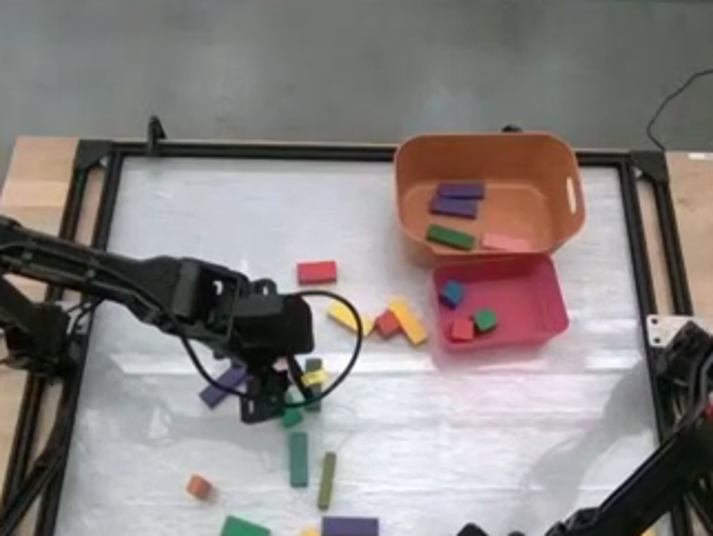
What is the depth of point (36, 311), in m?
0.891
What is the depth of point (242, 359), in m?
0.830
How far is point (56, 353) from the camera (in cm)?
92.5
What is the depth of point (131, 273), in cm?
70.6
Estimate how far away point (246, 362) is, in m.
0.838
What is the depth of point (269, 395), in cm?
83.1
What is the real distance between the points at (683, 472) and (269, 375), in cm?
46.0
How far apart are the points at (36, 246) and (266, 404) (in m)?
0.311
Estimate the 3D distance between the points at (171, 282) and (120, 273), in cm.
5.0
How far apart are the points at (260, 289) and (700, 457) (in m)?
0.525
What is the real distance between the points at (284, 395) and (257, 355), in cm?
5.7
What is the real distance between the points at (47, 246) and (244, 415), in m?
0.298
